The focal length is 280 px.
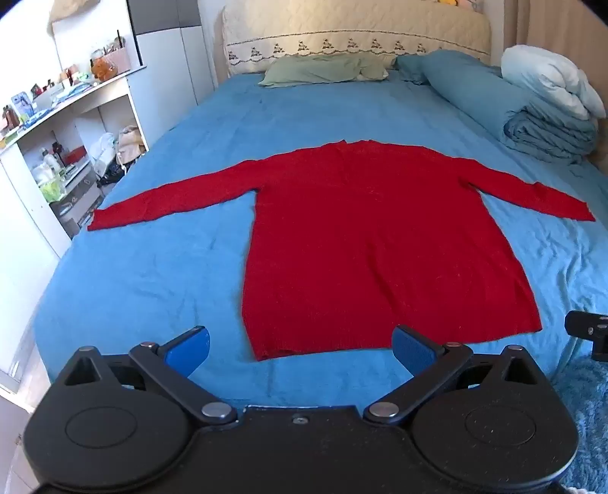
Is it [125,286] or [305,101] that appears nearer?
[125,286]

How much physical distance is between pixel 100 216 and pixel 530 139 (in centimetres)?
126.9

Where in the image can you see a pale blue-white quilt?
[550,83]

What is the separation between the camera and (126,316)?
1.198 feet

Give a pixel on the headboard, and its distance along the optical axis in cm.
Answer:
(353, 34), 139.5 cm

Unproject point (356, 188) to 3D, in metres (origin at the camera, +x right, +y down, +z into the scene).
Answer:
(0.110, -0.143, 0.546)

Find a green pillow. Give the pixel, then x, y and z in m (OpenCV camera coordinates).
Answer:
(323, 70), at (0.120, -1.014, 1.279)

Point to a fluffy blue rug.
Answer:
(585, 418)

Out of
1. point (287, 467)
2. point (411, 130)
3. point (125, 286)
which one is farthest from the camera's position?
point (411, 130)

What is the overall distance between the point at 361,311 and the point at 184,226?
0.369 meters

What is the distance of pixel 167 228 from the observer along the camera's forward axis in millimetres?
516

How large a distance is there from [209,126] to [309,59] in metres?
0.884

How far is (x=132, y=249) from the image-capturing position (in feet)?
1.571

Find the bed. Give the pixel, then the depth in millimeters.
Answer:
[151, 288], 408 millimeters

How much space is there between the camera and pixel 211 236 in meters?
0.486

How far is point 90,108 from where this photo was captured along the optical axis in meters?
0.901

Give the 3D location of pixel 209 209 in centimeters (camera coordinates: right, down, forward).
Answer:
(-17.9, -10.0, 53.8)

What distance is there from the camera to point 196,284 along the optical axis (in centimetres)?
40.9

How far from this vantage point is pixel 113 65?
0.784 m

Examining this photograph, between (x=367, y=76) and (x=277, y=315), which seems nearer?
(x=277, y=315)

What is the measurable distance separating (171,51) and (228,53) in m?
0.516

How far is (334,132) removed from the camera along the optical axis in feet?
2.569

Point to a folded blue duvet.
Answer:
[532,125]
